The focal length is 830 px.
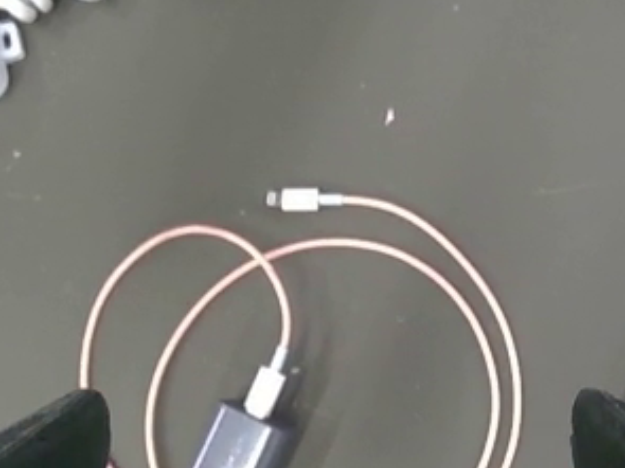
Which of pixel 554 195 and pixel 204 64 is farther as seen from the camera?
pixel 204 64

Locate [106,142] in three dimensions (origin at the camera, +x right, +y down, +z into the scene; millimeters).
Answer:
(-84, -37, 352)

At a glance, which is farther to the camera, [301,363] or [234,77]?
[234,77]

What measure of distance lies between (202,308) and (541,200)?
0.139m

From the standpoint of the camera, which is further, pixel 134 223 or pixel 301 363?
pixel 134 223

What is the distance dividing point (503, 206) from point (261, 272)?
98mm

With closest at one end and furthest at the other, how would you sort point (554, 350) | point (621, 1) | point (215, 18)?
point (554, 350)
point (621, 1)
point (215, 18)

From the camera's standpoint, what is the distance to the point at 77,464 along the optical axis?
0.131m

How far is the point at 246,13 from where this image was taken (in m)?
0.352

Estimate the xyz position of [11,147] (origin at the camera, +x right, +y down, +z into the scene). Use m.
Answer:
(-0.126, -0.036, 0.358)

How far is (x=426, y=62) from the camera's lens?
337mm

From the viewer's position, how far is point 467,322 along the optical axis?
31.5cm

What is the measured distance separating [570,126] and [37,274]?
0.731 feet

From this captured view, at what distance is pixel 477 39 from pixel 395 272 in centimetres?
9.9

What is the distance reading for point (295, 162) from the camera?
337 millimetres

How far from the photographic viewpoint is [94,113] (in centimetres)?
35.5

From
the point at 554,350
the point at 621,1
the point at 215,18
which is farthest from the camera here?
the point at 215,18

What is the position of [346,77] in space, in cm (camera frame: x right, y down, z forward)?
(1.4, -6.3, 34.1)

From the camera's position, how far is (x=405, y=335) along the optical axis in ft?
1.043

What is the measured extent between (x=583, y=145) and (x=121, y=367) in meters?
0.202

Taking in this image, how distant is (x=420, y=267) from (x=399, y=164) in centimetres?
4.3

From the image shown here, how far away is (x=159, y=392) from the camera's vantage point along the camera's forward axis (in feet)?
1.078

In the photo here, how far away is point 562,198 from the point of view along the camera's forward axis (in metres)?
0.318
